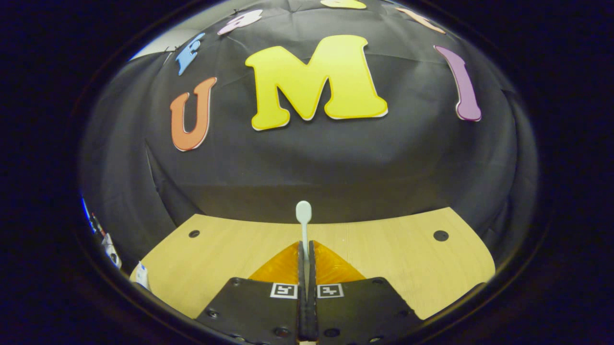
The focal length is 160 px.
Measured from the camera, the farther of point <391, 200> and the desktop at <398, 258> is point <391, 200>.
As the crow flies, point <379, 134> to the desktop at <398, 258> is three hundred twenty-two millimetres.
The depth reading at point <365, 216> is four hundred thirty-six millimetres.
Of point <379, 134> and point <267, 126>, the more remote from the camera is point <267, 126>.
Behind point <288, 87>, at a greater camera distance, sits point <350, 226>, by one hundred seven millimetres.
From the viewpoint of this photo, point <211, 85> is three hundred fifty-five millimetres away.
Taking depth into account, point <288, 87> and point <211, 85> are three hundred five millimetres apart.
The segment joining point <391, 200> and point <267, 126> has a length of three hundred ninety-nine millimetres.
